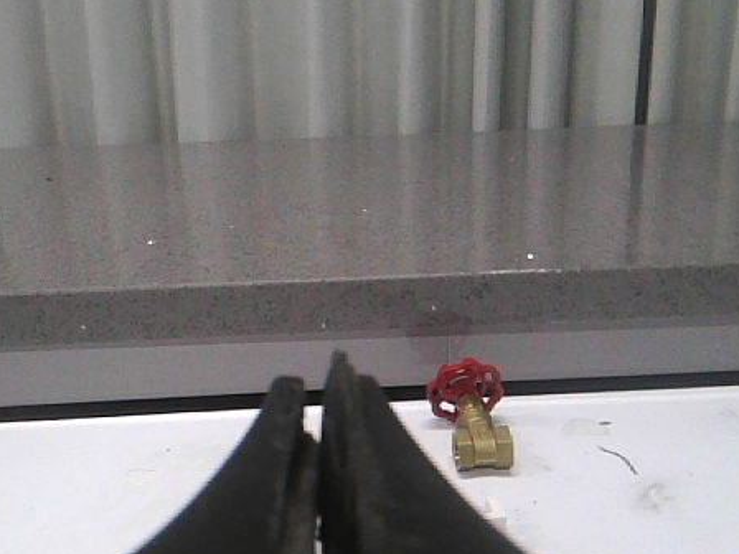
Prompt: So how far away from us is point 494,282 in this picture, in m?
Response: ~0.571 m

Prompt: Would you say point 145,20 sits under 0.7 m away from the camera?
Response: nope

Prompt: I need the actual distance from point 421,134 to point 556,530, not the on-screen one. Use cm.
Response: ~79.9 cm

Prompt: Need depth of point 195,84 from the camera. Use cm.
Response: ~112.3 cm

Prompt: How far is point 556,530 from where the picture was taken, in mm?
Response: ~451 mm

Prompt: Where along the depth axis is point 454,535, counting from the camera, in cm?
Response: ~7.9 cm

